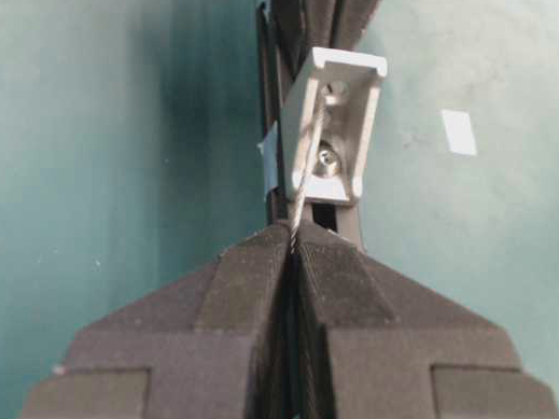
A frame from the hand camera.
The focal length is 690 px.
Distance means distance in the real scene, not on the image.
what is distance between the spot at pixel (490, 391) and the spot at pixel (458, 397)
~5 mm
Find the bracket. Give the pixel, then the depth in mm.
(330, 123), 183 mm
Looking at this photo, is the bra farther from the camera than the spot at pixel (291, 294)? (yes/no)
I don't see any bra in this image.
